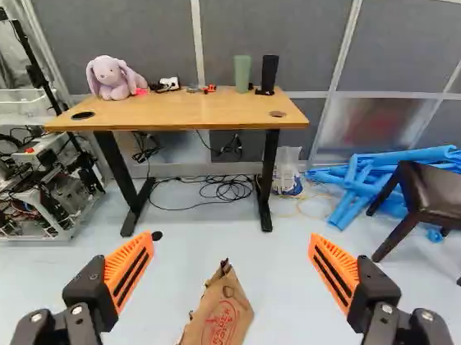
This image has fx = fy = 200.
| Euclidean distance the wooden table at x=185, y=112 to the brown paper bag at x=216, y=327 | 86.0 centimetres |
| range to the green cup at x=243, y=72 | 106.8 centimetres |
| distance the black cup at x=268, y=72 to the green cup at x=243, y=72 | 14.8 centimetres |
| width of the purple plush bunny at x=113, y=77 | 21.9 centimetres |
